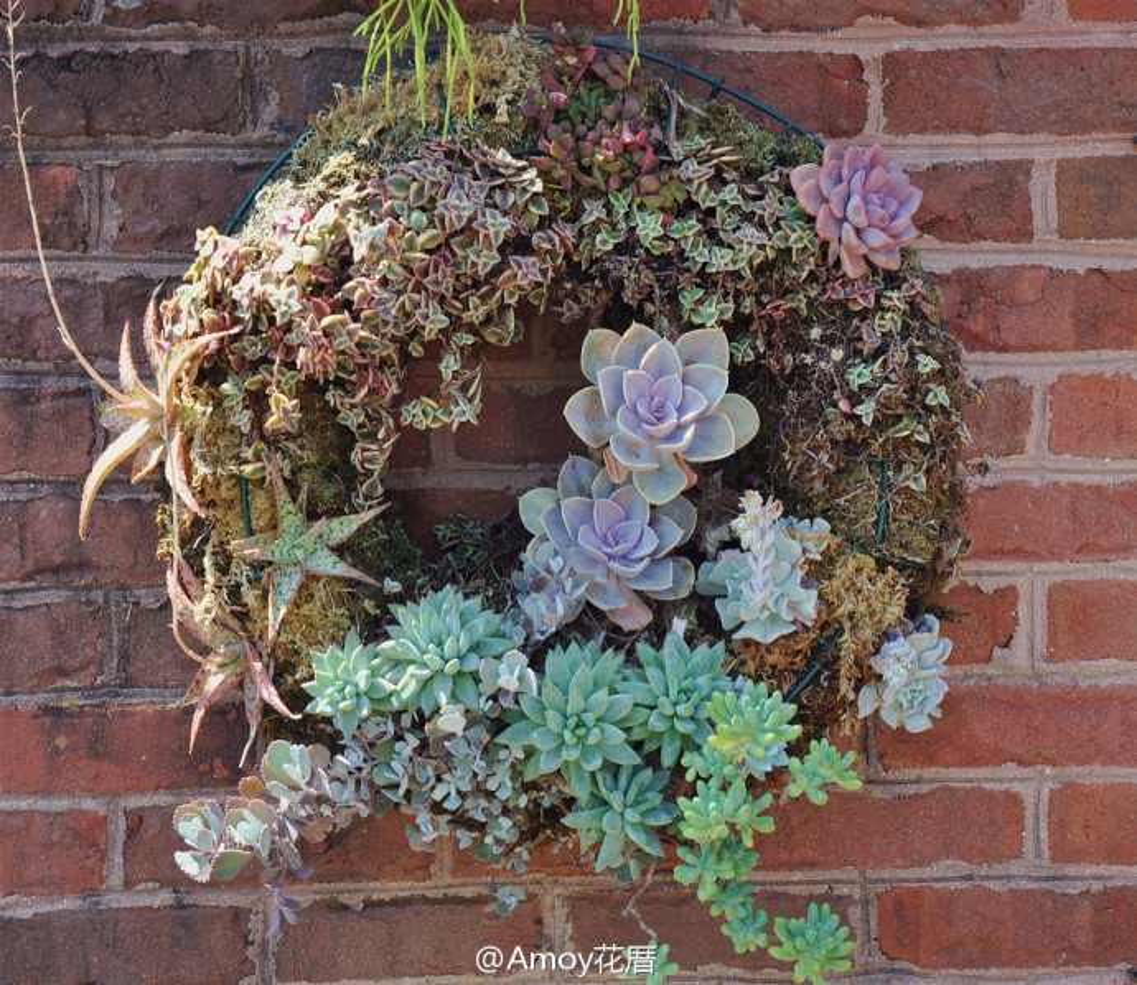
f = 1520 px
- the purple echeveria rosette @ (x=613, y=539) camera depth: 1008 millimeters.
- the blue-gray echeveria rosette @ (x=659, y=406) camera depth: 995 millimeters.
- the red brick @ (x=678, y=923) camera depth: 1159 millimeters.
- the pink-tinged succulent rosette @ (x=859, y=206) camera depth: 1000 millimeters.
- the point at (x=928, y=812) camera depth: 1161 millimeters.
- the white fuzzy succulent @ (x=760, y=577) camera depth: 983 millimeters.
